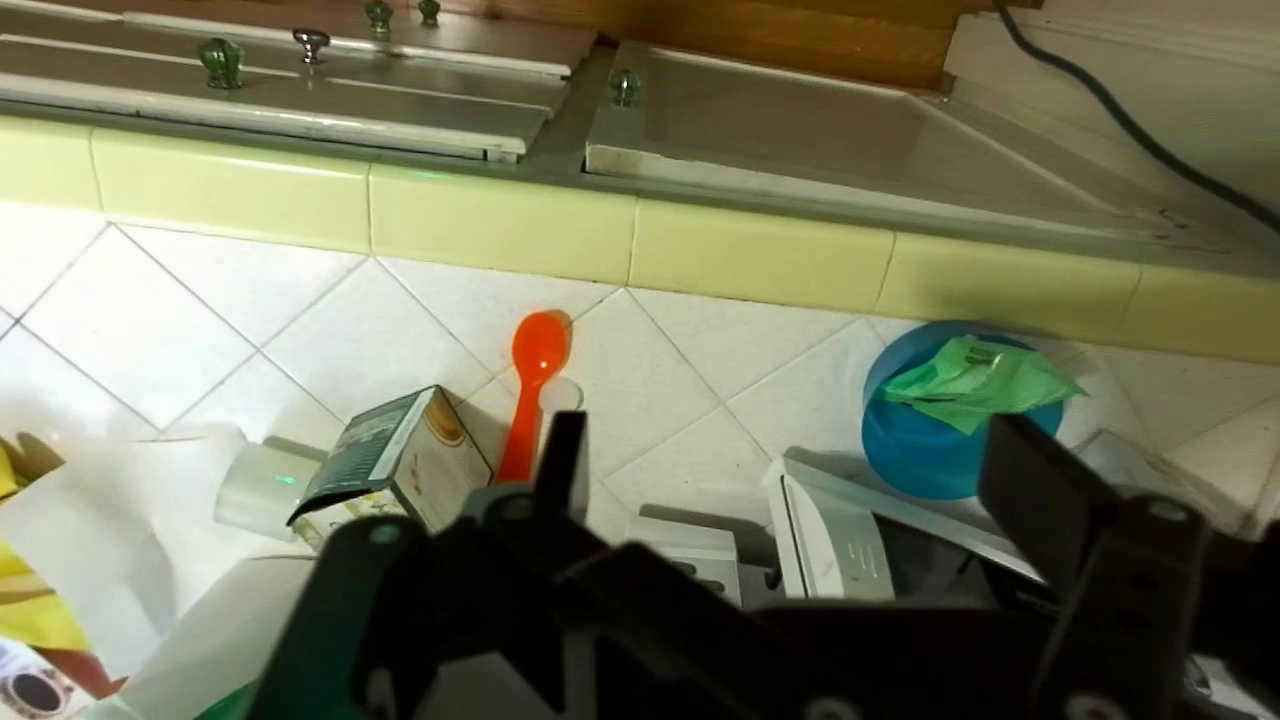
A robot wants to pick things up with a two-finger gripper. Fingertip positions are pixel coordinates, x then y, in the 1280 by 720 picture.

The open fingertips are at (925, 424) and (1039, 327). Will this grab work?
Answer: Yes

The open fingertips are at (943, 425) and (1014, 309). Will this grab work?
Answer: Yes

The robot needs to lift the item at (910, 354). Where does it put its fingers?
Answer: [[914, 422], [1039, 334]]

